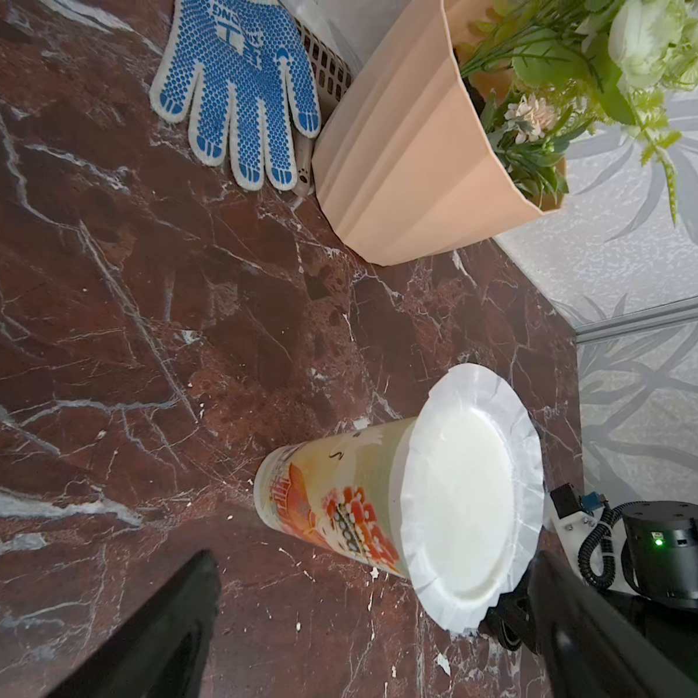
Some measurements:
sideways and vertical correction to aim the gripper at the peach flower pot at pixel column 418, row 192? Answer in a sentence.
In its own frame, the gripper should go toward the peach flower pot at pixel column 418, row 192 by 3.5 cm right and 5.0 cm up.
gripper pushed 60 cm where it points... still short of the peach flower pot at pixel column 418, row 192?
Nope
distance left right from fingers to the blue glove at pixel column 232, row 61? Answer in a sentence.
In the left-right direction, the blue glove at pixel column 232, row 61 is displaced from the claw by 12.7 cm left.
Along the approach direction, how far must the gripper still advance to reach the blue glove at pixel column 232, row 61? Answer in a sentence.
The fingertips would draw level with the blue glove at pixel column 232, row 61 after a forward move of 35.5 cm.
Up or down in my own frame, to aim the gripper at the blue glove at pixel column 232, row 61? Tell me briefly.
Go up.
